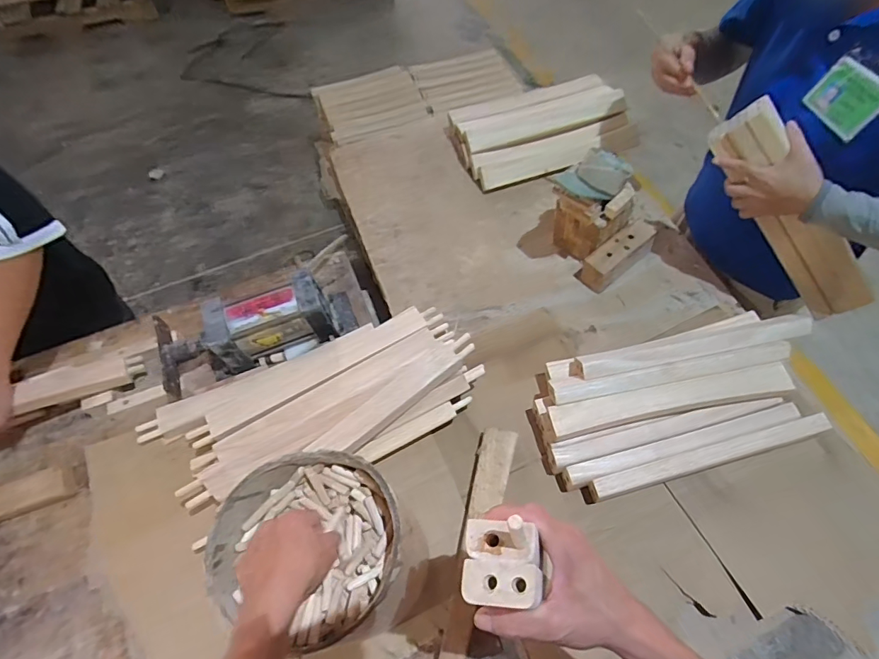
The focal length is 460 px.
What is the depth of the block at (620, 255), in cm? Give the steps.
Endpoints: (583, 284), (653, 225)
Physical size ≈ 17.3 cm
Size in the image = sqrt((653 - 583)^2 + (284 - 225)^2) = 92 px
Distance = focal length * physical size / size in the image = 460 * 17.3 / 92 = 86.5 cm
